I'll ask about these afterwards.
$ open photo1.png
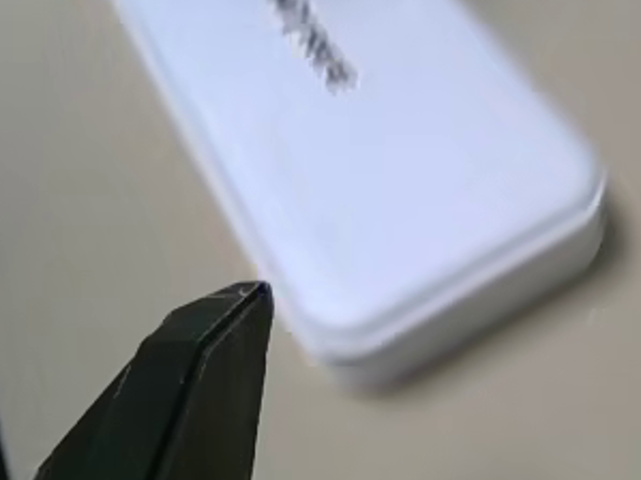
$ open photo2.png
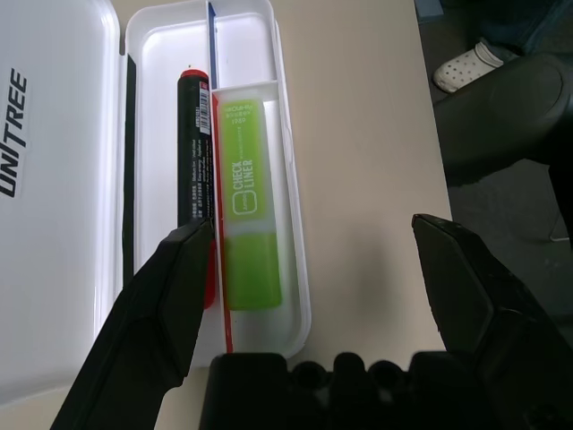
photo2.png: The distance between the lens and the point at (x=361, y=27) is 20.4 cm.
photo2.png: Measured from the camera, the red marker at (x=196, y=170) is 17.1 cm away.
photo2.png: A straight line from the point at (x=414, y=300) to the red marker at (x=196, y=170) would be 12.1 cm long.
